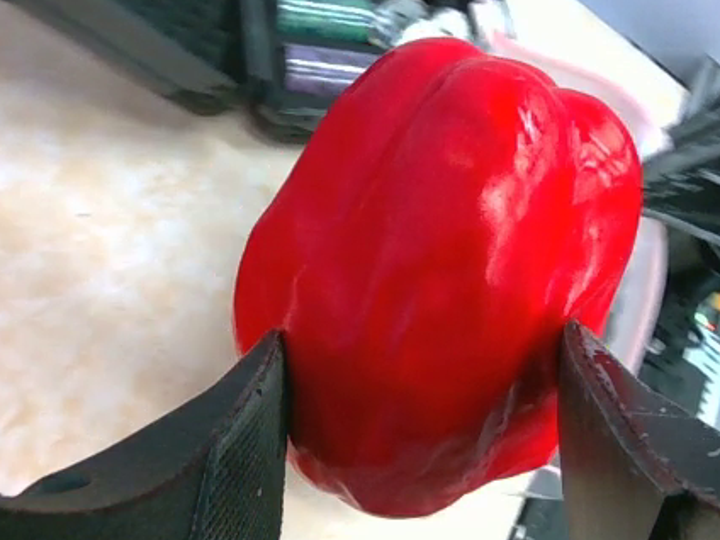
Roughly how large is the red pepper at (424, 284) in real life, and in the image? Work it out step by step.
Real size ≈ 8.9 cm
Endpoints: (342, 496), (511, 61)
Size in the image = √((511 − 342)² + (496 − 61)²) = 467 px
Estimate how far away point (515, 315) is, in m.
0.130
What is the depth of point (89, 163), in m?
0.492
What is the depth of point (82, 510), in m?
0.059
